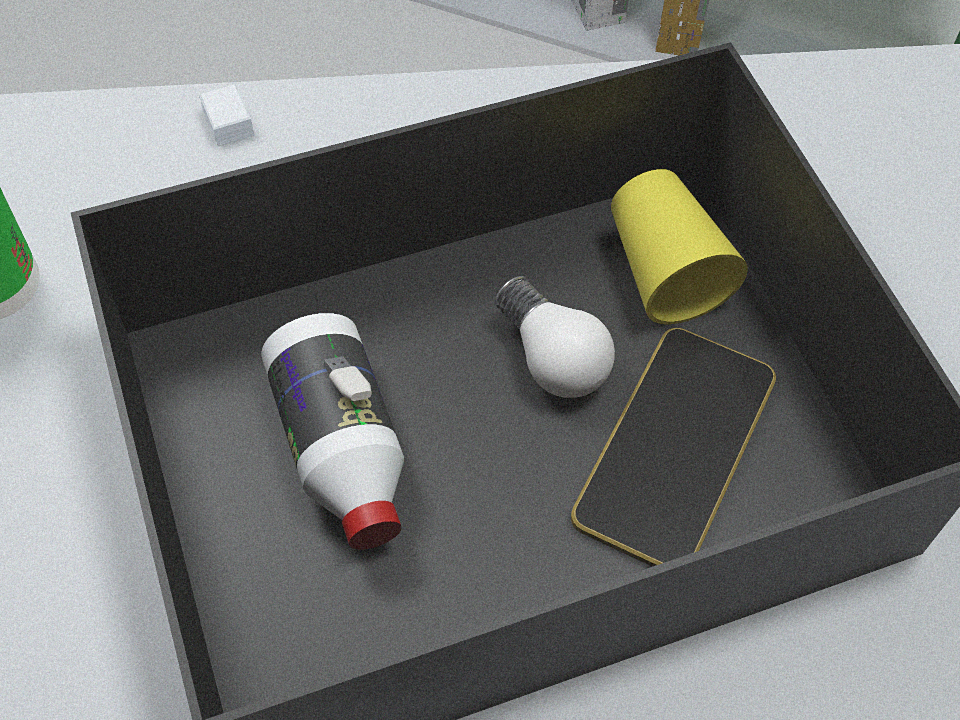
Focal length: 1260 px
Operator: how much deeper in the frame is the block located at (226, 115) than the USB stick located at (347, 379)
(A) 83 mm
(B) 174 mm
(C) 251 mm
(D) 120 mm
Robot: B
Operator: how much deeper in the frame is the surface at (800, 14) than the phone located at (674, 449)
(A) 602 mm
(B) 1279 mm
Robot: B
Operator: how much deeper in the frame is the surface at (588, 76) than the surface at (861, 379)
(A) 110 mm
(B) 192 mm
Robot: B
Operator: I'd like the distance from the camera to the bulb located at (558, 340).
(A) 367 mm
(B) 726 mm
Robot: B
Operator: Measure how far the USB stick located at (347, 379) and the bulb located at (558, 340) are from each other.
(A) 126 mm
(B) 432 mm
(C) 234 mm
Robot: A
